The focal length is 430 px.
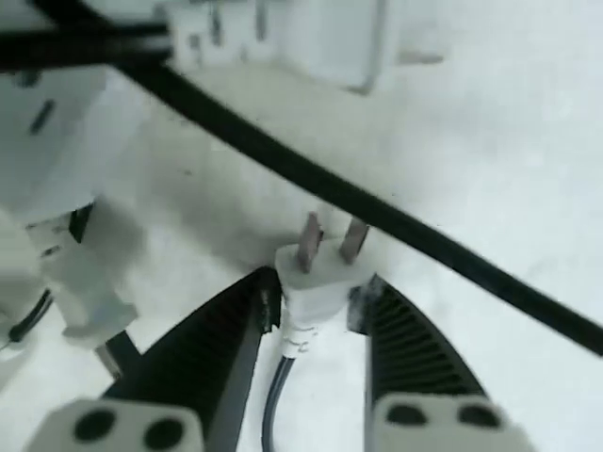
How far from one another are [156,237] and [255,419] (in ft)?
0.276

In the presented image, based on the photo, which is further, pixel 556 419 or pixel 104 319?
pixel 556 419

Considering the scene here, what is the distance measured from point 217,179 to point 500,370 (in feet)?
0.386

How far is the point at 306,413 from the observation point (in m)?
0.166

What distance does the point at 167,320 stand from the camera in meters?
0.150

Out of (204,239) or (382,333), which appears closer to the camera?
(382,333)

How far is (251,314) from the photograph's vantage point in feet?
0.360

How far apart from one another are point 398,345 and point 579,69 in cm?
8.2

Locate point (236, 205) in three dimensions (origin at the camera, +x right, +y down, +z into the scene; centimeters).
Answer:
(-1.8, -0.4, 13.0)

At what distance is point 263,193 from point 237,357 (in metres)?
0.050

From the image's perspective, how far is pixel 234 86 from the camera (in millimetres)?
112

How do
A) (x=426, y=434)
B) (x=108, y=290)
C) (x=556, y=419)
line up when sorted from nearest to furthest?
(x=426, y=434), (x=108, y=290), (x=556, y=419)

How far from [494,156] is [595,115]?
0.027 metres

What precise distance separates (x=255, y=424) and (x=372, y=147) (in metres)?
0.118

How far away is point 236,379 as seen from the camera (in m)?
0.095

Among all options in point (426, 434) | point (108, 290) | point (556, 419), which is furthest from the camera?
point (556, 419)

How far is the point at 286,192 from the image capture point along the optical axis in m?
0.127

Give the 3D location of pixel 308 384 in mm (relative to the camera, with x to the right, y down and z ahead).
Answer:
(5, 61, 159)

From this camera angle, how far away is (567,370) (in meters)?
0.149

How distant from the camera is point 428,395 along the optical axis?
83 mm

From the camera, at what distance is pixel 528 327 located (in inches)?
5.57

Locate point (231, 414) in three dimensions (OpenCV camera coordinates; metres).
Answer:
(-0.014, 0.042, 0.092)

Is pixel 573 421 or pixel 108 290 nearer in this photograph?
pixel 108 290
